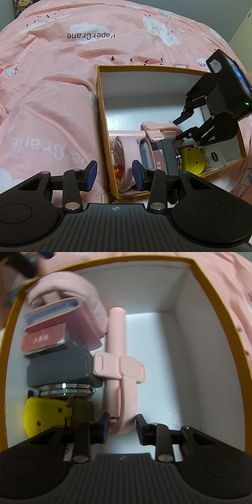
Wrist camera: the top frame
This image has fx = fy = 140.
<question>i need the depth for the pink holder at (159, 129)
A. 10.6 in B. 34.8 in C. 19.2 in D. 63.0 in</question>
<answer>A</answer>
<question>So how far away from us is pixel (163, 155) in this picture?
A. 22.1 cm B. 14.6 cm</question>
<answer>A</answer>
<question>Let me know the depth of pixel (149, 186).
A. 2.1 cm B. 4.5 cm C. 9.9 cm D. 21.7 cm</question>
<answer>C</answer>
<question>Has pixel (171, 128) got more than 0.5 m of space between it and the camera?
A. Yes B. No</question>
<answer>B</answer>
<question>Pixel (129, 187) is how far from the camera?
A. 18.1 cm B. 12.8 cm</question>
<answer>A</answer>
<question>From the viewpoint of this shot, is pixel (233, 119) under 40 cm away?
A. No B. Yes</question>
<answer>B</answer>
